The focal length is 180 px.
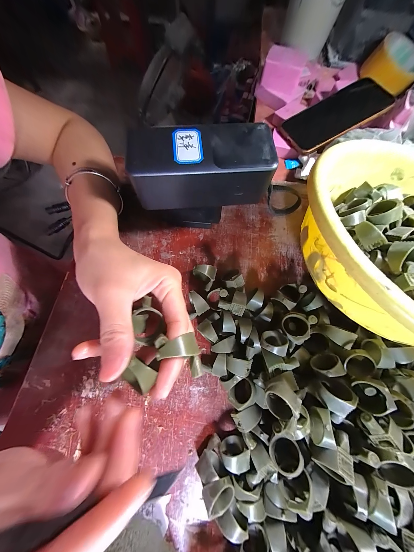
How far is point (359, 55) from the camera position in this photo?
36.8 cm

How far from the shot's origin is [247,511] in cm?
14.3

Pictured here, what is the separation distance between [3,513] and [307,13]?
0.740 metres

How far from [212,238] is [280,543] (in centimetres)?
28.0

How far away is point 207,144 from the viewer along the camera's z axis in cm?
15.3

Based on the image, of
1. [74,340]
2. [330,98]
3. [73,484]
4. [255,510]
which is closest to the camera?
[73,484]

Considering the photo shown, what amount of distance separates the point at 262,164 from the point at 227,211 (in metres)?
0.101

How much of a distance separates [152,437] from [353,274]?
225 millimetres

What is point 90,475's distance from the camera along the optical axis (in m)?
0.081

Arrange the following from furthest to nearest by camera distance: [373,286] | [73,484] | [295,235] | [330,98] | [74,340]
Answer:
[330,98]
[295,235]
[74,340]
[373,286]
[73,484]

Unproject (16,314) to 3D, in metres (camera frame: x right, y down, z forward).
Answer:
(-0.199, 0.040, 0.186)

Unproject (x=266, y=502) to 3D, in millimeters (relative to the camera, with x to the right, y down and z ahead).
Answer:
(47, 179, 141)

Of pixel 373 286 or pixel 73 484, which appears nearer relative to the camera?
pixel 73 484

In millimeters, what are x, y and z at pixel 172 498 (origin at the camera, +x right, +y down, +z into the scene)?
(-31, 201, 162)

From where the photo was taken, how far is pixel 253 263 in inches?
8.98

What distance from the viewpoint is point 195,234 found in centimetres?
23.7

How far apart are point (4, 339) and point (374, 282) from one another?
316mm

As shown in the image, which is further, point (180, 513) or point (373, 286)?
point (180, 513)

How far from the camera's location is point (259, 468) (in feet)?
0.491

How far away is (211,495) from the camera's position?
0.458 ft

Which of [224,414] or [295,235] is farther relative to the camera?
[295,235]

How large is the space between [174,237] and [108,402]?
7.16 inches

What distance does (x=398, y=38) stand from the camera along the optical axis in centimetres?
33.0
